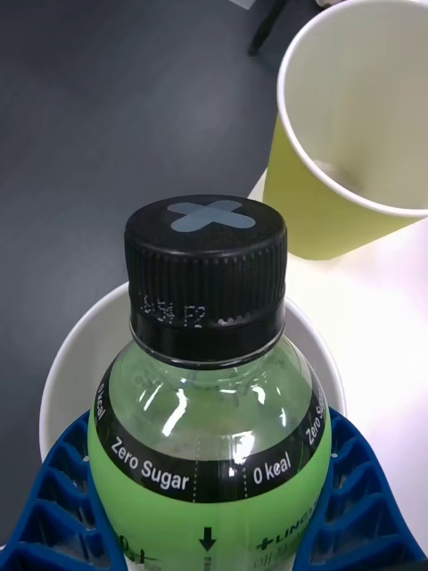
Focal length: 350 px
1. What's the camera's distance to the green bin @ column 358, row 135?
43.5 cm.
2. In this photo, does pixel column 238, row 133 lie less than 320 cm from the point the shot was taken from?
Yes.
3. Which of pixel column 369, row 236 and pixel column 178, row 146 is at the greater distance from the camera?
Pixel column 178, row 146.
4. closer one? pixel column 28, row 42 / pixel column 300, row 114
Pixel column 300, row 114.
5. From the viewpoint of this shot, is pixel column 250, row 181 under 60 cm away?
No.
